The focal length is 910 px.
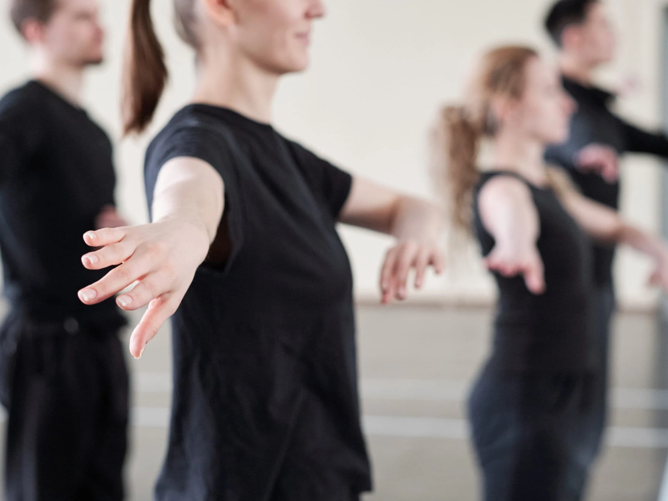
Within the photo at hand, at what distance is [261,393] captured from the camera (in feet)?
3.97

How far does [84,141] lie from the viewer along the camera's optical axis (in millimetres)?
2332

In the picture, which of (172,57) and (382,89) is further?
(382,89)

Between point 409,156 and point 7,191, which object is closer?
point 7,191

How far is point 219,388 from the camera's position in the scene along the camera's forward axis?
3.94 ft

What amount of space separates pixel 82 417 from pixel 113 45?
7.22 m

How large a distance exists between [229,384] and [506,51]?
1.53 meters

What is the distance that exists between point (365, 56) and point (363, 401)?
4381 millimetres

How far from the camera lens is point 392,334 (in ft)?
23.6

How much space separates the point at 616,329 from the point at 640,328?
0.27 metres

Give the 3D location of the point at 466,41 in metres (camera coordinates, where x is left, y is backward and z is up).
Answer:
(-1.22, -8.44, 1.93)

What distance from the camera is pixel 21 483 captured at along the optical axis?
221 cm

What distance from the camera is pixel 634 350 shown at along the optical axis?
254 inches

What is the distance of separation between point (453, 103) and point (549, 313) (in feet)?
2.31

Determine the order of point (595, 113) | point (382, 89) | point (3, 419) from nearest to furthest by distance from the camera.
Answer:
point (595, 113) → point (3, 419) → point (382, 89)

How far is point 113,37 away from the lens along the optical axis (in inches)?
339

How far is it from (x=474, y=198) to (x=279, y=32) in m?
1.17

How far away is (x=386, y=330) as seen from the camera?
735cm

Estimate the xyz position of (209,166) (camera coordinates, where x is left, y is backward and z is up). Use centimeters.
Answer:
(15, -108, 10)

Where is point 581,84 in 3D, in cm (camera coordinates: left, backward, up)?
(-96, -358, 65)

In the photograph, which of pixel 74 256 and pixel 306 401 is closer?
pixel 306 401

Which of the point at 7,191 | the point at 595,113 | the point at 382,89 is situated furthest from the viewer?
the point at 382,89

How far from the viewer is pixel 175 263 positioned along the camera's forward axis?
0.82 meters
